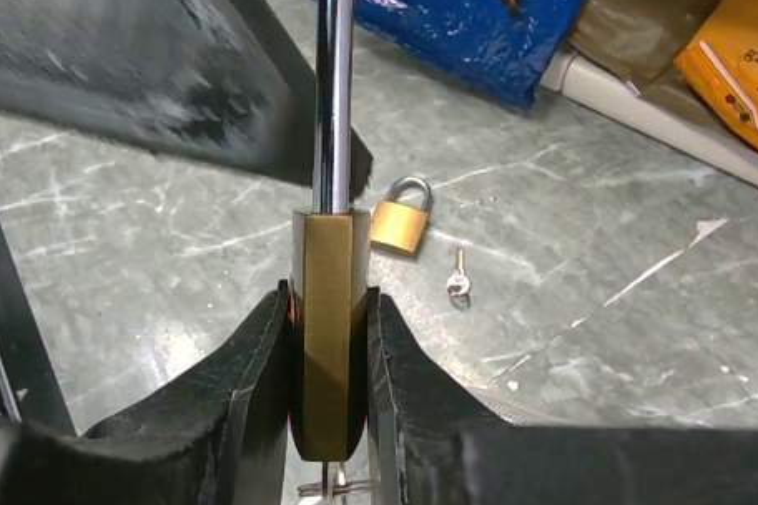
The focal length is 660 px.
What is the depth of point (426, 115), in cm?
49.0
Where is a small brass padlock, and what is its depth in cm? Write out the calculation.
Pixel: (398, 228)
Edge pixels: (378, 205), (427, 221)
Apparent size = sqrt((427 - 378)**2 + (221 - 205)**2) = 52 px
Physical size ~ 3.5 cm
Depth = focal length * physical size / apparent size = 660 * 3.5 / 52 = 44.4 cm
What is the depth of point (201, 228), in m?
0.48
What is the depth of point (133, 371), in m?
0.44
